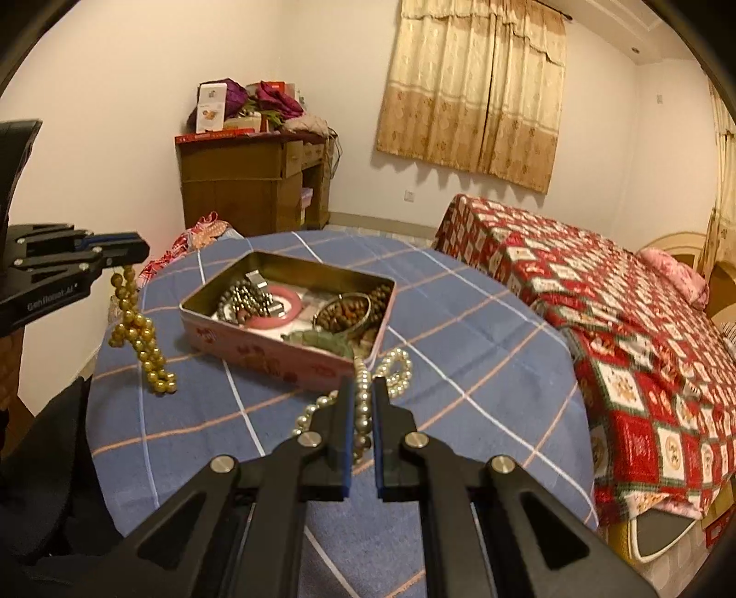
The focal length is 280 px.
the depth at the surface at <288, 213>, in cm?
135.3 centimetres
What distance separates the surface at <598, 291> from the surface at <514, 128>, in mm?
1925 millimetres
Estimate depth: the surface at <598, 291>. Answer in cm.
49.2 centimetres
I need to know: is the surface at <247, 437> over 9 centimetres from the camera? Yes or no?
yes
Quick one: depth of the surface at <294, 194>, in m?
1.366 metres
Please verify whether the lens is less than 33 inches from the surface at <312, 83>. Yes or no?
no
